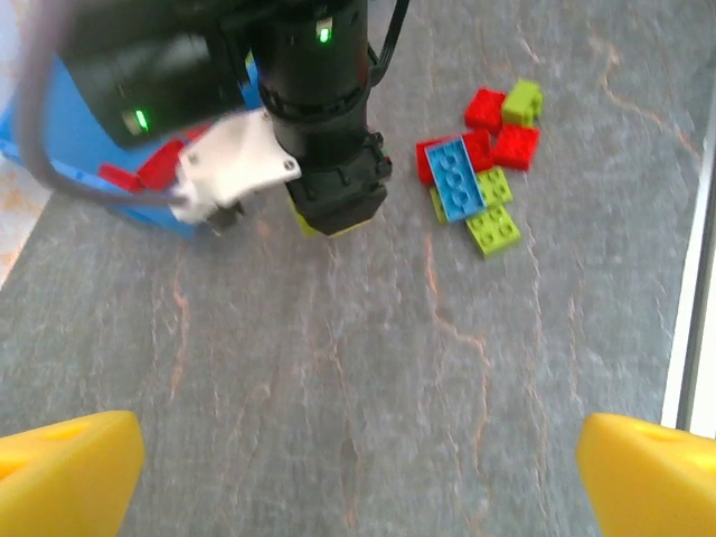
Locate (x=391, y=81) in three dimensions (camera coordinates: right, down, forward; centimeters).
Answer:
(4.0, -19.7, 45.9)

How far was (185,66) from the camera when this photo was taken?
0.578 feet

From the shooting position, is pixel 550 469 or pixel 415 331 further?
pixel 415 331

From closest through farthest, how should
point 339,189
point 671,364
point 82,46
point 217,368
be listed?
point 82,46
point 339,189
point 671,364
point 217,368

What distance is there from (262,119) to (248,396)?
24.3 centimetres

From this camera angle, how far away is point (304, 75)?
19.9 centimetres

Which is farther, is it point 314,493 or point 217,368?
point 217,368

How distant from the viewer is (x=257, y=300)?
423 mm

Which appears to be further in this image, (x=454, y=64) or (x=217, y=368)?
(x=454, y=64)

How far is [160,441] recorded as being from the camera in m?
0.406

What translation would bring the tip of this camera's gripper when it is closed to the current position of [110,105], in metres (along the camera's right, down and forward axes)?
(-0.098, -0.100, 0.080)

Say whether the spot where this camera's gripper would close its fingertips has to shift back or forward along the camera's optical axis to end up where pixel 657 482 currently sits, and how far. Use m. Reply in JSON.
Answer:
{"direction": "back", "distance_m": 0.023}

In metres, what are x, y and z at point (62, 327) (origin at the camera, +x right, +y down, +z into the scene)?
(-0.329, 0.065, 0.494)

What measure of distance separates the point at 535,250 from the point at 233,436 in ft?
0.991

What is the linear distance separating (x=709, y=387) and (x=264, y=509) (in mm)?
337

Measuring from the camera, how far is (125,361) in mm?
450

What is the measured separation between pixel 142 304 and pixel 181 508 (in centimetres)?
20.6

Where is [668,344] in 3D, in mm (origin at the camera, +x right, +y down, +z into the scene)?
(221, 52, 305)

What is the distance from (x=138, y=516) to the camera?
389 millimetres

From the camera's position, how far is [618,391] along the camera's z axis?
0.306 meters

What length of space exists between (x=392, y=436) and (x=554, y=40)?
389mm

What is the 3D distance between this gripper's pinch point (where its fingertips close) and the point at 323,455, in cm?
28.7

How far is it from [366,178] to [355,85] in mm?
62

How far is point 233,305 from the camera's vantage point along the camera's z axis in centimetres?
43.0

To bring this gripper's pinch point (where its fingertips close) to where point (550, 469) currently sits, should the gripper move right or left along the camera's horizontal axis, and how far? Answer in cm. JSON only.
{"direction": "right", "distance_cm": 13.7}

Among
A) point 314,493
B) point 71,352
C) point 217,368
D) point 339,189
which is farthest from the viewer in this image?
point 71,352

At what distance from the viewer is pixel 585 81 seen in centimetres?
39.0
